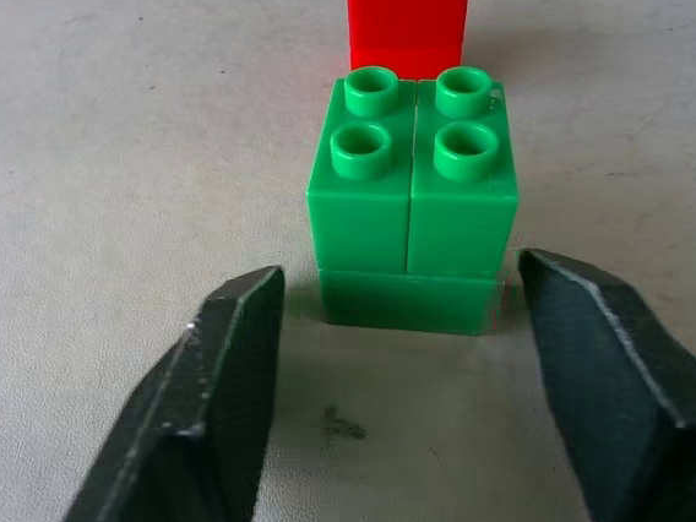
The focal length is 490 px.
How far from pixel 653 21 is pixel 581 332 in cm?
15.2

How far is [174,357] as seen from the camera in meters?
0.068

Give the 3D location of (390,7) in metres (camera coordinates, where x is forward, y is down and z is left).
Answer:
(0.124, -0.066, -0.011)

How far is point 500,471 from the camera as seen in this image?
0.083m

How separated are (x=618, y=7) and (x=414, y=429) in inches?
6.87

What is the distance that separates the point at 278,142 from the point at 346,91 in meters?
0.051

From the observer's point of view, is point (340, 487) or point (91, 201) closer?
point (340, 487)

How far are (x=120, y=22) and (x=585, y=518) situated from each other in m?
0.218

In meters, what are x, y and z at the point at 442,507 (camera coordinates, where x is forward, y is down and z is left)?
(0.080, 0.041, -0.016)

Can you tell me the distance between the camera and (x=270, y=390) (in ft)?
0.291

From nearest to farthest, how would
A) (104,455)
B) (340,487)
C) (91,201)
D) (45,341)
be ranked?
(104,455) → (340,487) → (45,341) → (91,201)

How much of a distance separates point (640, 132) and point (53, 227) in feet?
0.523

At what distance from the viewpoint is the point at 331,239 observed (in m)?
0.086

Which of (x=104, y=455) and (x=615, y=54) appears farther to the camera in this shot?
(x=615, y=54)

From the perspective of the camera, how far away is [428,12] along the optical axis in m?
0.125

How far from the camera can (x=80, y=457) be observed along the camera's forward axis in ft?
0.293

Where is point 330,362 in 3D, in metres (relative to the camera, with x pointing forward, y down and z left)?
(0.098, 0.020, 0.004)

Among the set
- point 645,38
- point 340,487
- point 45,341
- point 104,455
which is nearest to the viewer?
point 104,455

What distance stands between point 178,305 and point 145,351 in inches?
0.46

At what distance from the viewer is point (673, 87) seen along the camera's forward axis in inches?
5.61

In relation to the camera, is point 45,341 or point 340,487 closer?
point 340,487

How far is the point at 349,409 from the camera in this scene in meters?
0.092

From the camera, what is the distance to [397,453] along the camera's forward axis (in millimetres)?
86
